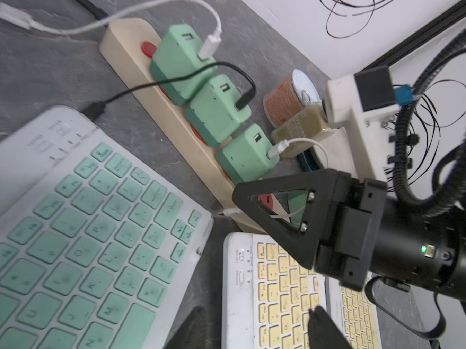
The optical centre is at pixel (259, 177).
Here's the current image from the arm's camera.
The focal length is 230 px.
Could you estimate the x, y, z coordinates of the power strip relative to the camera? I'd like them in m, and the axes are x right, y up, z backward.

(-0.114, 0.123, -0.202)

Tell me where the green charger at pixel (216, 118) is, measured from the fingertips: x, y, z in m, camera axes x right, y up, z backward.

(-0.036, 0.101, -0.101)

